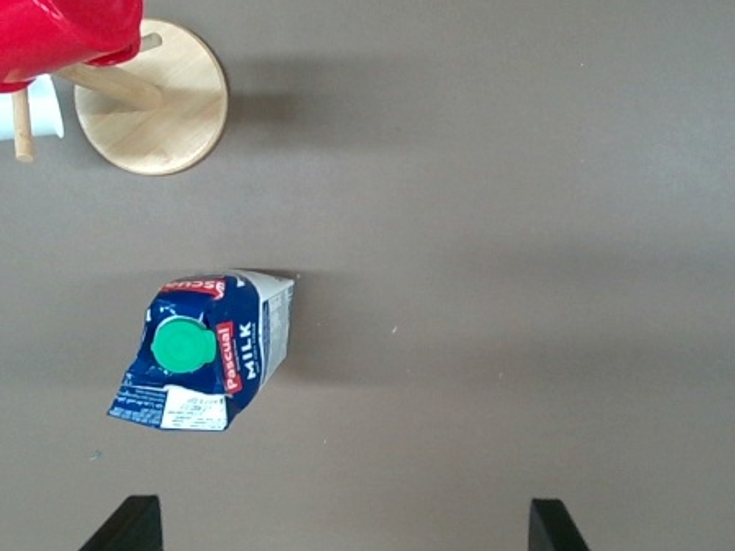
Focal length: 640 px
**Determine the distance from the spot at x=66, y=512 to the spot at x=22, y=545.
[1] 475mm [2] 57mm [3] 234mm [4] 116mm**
[2]

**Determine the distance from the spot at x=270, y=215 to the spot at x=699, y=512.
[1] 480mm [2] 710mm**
[1]

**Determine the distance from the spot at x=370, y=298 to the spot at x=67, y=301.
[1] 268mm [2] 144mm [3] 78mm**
[1]

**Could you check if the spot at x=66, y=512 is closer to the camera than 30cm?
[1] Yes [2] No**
[2]

